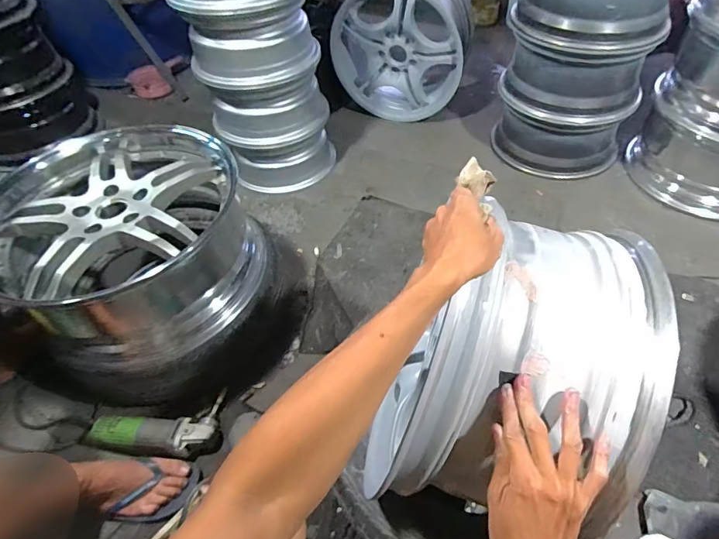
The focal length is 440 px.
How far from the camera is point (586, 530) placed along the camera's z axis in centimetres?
43.9

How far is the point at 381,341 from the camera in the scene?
14.03 inches

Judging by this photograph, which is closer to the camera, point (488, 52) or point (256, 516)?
point (256, 516)

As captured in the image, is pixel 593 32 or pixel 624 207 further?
pixel 624 207

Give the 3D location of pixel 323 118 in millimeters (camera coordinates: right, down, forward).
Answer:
(-108, -474, 1394)

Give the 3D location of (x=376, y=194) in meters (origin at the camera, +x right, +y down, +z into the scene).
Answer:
(0.058, -0.239, 1.403)

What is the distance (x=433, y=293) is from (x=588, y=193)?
1204 millimetres

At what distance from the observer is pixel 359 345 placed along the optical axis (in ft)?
1.177

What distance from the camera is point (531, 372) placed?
0.444 meters

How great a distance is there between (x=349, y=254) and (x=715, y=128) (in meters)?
1.073

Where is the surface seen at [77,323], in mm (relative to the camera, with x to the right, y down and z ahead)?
(-533, 103, 878)

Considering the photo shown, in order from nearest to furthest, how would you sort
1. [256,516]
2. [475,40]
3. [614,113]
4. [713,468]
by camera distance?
[256,516] → [713,468] → [614,113] → [475,40]

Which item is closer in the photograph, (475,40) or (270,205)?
(270,205)

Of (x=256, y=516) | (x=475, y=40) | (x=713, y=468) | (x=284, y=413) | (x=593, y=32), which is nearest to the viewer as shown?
(x=256, y=516)

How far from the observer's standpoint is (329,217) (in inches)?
52.79

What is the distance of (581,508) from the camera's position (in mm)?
393

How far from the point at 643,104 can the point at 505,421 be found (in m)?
1.343

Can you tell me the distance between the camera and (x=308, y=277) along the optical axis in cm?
118.5

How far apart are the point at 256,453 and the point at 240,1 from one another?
1172 millimetres

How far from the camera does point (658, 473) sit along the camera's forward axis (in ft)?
2.659

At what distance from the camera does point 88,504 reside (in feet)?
2.657

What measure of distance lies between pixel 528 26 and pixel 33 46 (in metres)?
1.640

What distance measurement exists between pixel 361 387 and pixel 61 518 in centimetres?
75.0
